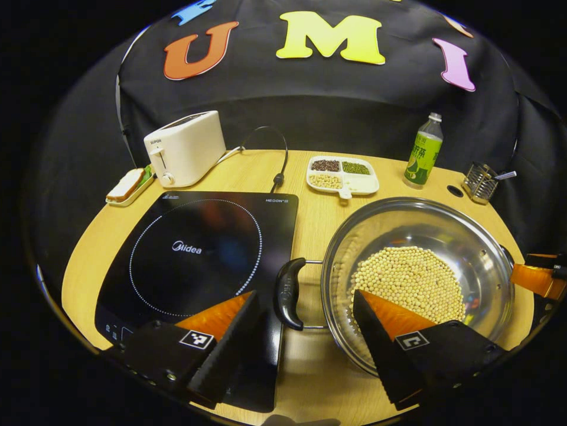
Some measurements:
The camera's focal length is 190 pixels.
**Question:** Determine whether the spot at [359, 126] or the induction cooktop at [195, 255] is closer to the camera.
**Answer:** the induction cooktop at [195, 255]

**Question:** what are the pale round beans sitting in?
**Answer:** a shiny metal pot

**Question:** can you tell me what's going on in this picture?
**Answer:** a gripper with orange and black fingers is over a wooden table holding a black cooktop, a metal pot of pale beans, a toaster, a divided dish and a green-labeled bottle, with colorful letters on a black backdrop behind.

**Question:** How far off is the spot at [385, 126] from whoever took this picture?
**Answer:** 481 mm

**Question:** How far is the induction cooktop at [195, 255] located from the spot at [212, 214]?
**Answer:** 74 mm

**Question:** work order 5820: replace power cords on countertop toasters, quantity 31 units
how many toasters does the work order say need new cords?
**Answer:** 31 units

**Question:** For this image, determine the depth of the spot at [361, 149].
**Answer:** 558 mm

